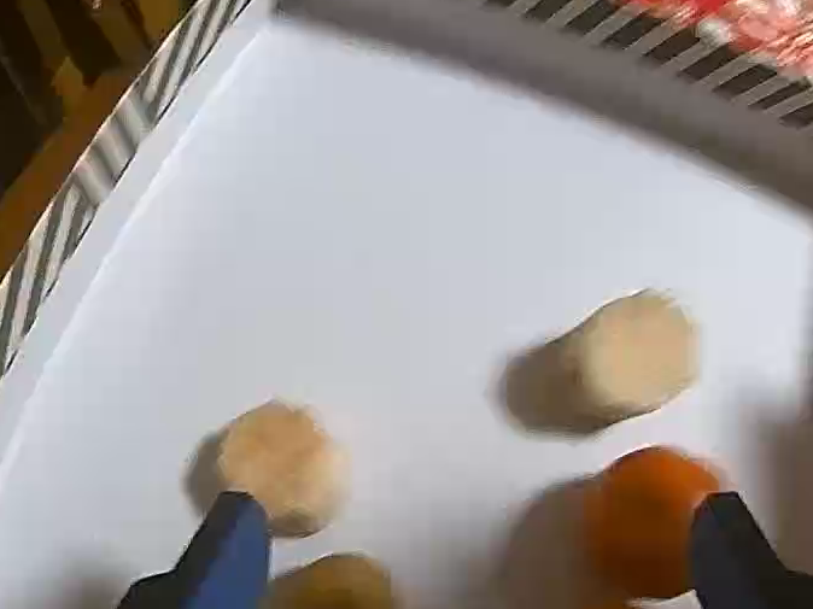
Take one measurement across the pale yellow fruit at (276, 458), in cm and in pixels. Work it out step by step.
Physical size ≈ 3.1 cm
Endpoints: (233, 421), (336, 510)
Size in the image = sqrt((336 - 233)^2 + (510 - 421)^2) = 136 px
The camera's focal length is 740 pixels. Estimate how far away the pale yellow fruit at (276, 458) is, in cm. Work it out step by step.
Depth = focal length * physical size / size in the image = 740 * 3.1 / 136 = 16.9 cm
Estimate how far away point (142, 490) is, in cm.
17.0
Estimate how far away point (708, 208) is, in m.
0.216
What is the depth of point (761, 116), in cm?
20.9
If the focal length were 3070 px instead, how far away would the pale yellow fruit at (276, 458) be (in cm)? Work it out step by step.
Depth = focal length * physical size / size in the image = 3070 * 3.1 / 136 = 70.0 cm
